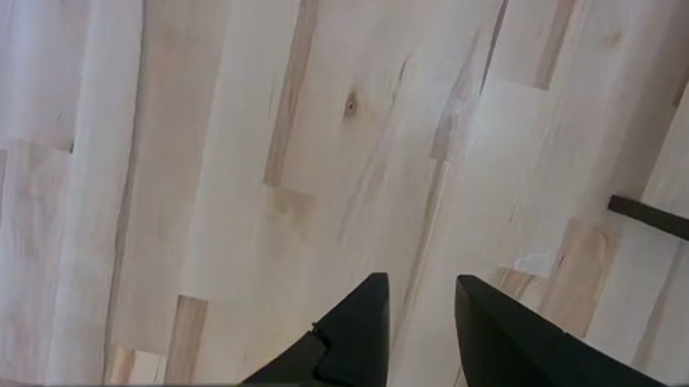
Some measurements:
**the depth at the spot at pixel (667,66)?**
I'd estimate 29.7 cm.

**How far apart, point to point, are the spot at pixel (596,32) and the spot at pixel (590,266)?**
About 16.6 cm apart.

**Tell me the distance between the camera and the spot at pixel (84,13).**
I'd estimate 32.2 cm.

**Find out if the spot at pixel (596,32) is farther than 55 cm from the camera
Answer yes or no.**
No

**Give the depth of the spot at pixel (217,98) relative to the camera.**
About 32.3 cm.

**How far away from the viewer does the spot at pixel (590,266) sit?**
Somewhere near 32.1 cm.

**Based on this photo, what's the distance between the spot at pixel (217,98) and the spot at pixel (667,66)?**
Approximately 31.2 cm.

